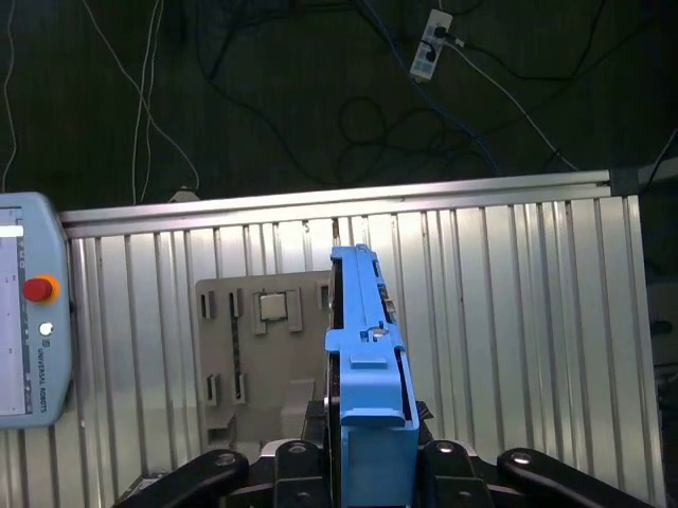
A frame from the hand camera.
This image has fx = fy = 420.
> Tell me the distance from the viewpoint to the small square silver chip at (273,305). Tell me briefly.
55 centimetres, roughly.
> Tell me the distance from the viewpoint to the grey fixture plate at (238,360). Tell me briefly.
55 centimetres, roughly.
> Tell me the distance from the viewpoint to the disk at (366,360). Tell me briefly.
12 centimetres, roughly.
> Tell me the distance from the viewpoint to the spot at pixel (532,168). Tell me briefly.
142 centimetres, roughly.
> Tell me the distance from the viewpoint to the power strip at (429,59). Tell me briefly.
141 centimetres, roughly.
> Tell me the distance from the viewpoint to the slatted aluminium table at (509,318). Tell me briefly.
57 centimetres, roughly.
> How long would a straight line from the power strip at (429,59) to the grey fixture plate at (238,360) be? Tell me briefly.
I get 126 centimetres.
